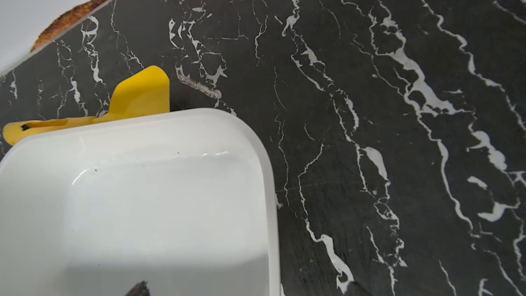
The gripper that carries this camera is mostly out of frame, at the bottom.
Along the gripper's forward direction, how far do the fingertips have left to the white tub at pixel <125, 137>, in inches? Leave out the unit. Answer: 4.9
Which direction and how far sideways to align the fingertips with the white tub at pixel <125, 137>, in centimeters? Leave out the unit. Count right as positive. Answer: -10.6
